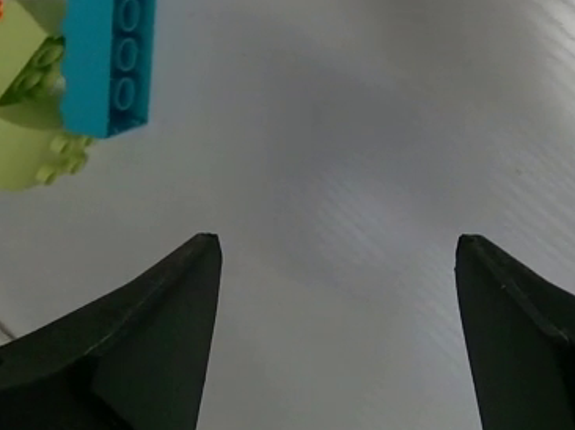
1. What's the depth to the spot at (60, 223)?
Around 30.4 centimetres
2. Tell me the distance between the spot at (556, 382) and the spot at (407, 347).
Around 19.2 centimetres
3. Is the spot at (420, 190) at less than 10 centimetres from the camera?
No
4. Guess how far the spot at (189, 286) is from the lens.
Around 12.3 centimetres
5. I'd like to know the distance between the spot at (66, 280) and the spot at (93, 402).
Around 24.9 centimetres
